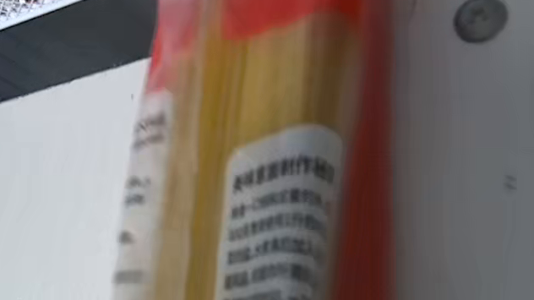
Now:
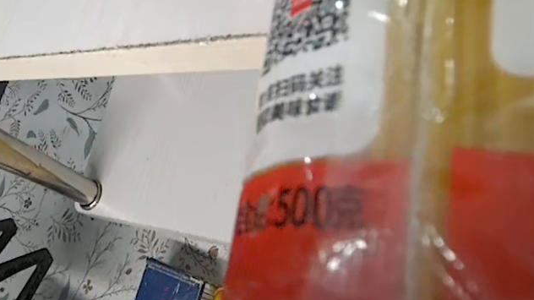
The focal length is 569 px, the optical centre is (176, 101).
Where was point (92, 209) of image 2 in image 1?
out of view
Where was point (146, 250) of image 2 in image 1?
out of view
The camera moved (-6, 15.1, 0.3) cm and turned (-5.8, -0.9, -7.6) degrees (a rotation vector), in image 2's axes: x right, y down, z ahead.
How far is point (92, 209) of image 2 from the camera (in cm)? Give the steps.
Same point in image 1: out of view, so can't triangulate
Depth ≈ 57.0 cm
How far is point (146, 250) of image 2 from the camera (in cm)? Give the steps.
Same point in image 1: out of view, so can't triangulate
Depth ≈ 59.2 cm
